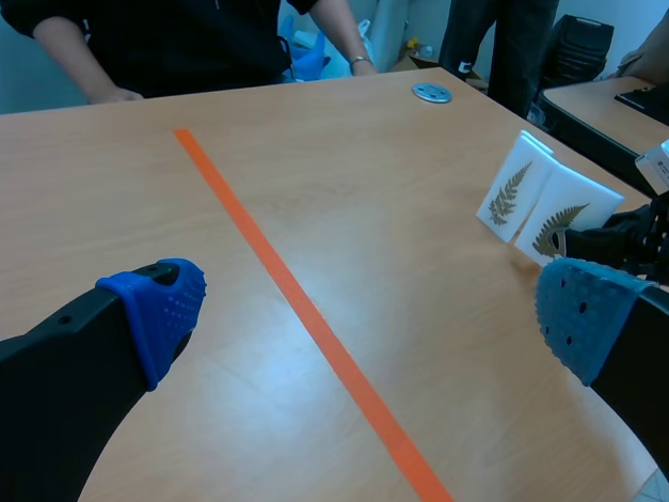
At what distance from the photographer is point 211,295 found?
0.37 metres

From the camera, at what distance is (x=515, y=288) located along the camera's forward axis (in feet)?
1.44

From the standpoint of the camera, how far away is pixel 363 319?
14.90 inches

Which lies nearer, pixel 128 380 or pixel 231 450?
pixel 128 380

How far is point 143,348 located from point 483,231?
46.7 centimetres

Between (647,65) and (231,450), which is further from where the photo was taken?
(647,65)

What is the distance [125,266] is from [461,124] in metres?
0.57

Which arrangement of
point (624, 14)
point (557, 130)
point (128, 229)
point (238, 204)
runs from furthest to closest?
point (624, 14) > point (557, 130) > point (238, 204) > point (128, 229)

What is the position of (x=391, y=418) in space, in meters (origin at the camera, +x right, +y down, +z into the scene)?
(0.043, 0.129, 0.320)

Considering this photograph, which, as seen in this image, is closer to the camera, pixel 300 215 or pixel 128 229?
pixel 128 229

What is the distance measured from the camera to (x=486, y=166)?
61.1cm

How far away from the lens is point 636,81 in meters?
1.07

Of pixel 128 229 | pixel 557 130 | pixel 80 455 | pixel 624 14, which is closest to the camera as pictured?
pixel 80 455

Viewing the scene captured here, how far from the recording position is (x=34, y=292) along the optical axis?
344 mm

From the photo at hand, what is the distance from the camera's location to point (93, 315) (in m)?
0.07

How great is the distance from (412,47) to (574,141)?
1501 millimetres

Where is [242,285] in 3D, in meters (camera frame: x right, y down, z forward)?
(-0.083, 0.032, 0.382)

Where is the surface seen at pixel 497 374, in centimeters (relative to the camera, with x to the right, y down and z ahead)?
(14.2, 10.8, 36.2)

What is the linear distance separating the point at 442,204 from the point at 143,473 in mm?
410

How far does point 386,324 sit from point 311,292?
7.5 centimetres

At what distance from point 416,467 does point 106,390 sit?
27.5 centimetres

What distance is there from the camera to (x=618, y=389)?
3.32 inches

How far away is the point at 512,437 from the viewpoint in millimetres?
324
